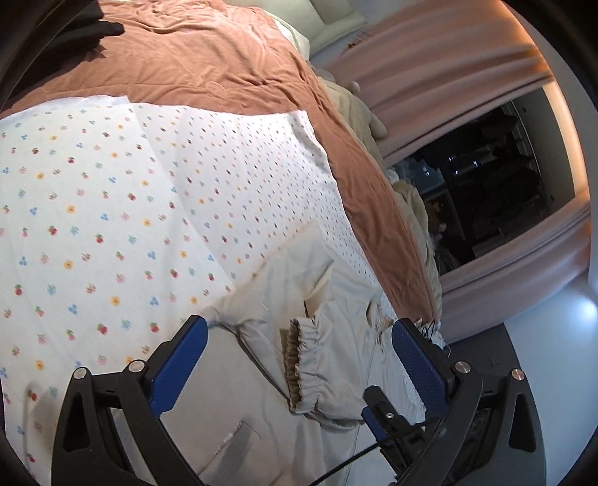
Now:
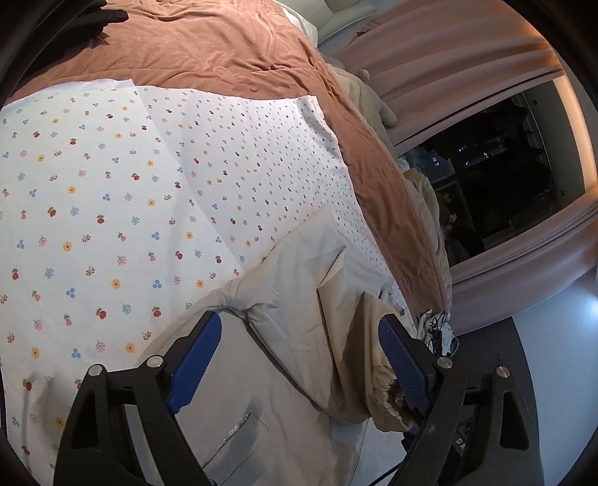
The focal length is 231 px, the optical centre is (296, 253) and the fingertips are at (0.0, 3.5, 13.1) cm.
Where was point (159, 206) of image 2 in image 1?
[154, 225]
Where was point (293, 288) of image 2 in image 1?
[282, 303]
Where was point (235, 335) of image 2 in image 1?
[227, 349]
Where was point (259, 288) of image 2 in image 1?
[250, 304]
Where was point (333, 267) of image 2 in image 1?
[321, 280]
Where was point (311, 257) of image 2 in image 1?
[300, 272]
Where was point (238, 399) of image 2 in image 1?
[230, 408]
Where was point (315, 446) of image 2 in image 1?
[306, 452]
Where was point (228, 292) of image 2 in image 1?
[220, 308]
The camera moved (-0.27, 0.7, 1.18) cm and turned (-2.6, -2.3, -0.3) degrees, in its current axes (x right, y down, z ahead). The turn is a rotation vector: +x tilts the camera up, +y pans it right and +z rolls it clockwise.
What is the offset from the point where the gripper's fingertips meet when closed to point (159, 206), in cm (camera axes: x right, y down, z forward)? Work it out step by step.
Match in image 1: (154, 225)
Lens distortion: too large to triangulate
Depth by eye ≈ 16.8 cm
Right of the camera ≈ -11.6 cm
Down from the camera ≈ -4.0 cm
From the fingertips = (right, down, depth) − fingertips = (-11.6, -4.0, 16.8) − (0.0, 3.5, 13.1) = (-11.6, -7.5, 3.7) cm
If I closed now, would that point be between the fingertips? no
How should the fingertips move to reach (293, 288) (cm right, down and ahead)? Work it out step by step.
Match in image 1: (282, 303)
Lens distortion: small
With the camera's turn undone = (282, 303) rotated by (2.6, 2.3, 0.3) degrees = (291, 292)
Parallax in y = 292 − 288 = 4 px, too small to triangulate
Depth by eye ≈ 26.4 cm
Right of the camera = (x − centre x) × depth / focal length = (293 − 296) × 26.4 / 231 = -0.3 cm
Down from the camera = (y − centre y) × depth / focal length = (288 − 253) × 26.4 / 231 = 4.0 cm
From the fingertips = (right, down, depth) − fingertips = (-0.3, 4.0, 26.4) − (0.0, 3.5, 13.1) = (-0.3, 0.5, 13.3) cm
If I closed now, would that point be between the fingertips? no
